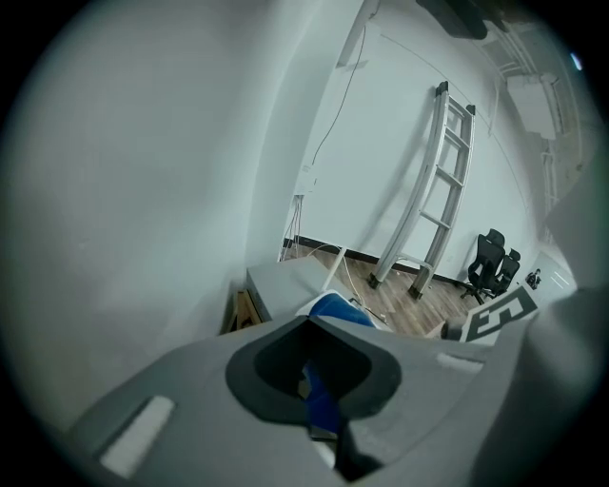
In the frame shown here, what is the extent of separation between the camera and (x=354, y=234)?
128.8 cm

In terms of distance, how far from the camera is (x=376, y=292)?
1026 millimetres

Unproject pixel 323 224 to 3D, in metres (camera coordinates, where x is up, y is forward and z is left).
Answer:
(0.169, 1.245, -0.146)

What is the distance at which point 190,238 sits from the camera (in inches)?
6.94

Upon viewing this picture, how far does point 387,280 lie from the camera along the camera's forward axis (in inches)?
48.73

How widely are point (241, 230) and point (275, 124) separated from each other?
0.990ft

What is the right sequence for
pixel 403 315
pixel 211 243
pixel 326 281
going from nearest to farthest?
pixel 211 243 < pixel 326 281 < pixel 403 315

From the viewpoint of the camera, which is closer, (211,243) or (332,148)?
(211,243)

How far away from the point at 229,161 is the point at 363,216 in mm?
1190

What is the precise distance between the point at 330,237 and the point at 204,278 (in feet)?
3.769

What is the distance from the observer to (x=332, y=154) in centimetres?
97.6

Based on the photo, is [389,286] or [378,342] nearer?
[378,342]

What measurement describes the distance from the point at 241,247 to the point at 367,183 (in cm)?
109.3

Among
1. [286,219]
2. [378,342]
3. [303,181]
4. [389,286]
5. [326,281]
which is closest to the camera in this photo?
[378,342]

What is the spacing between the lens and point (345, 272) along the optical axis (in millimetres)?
1149

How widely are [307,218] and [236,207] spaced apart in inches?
36.71

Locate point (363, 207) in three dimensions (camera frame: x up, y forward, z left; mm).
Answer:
(315, 1173, -490)

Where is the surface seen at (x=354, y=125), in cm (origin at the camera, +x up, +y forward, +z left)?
(89.7, 86.4, -36.1)

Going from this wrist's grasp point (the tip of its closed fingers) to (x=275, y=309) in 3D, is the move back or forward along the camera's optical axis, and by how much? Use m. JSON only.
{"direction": "forward", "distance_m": 0.143}

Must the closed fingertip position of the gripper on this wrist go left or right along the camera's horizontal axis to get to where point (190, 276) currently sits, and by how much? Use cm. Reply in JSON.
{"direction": "left", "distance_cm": 19.4}

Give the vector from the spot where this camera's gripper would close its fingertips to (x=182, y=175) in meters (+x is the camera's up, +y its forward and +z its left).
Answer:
(0.134, 0.017, 0.153)

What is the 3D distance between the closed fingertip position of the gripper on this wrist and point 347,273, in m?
1.021

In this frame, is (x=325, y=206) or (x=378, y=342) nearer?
(x=378, y=342)

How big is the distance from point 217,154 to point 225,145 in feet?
0.088

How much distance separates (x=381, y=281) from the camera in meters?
1.022

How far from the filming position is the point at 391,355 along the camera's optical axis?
0.048 m

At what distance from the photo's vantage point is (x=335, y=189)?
1106 mm
